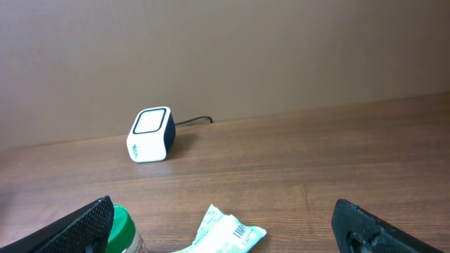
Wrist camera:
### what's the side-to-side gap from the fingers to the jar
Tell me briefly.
It's 100 millimetres to the left.

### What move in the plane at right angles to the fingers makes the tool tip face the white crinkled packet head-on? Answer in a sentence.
3 millimetres to the right and 158 millimetres down should do it.

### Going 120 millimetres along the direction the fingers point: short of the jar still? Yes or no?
No

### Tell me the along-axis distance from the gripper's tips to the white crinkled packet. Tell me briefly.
Approximately 117 millimetres.

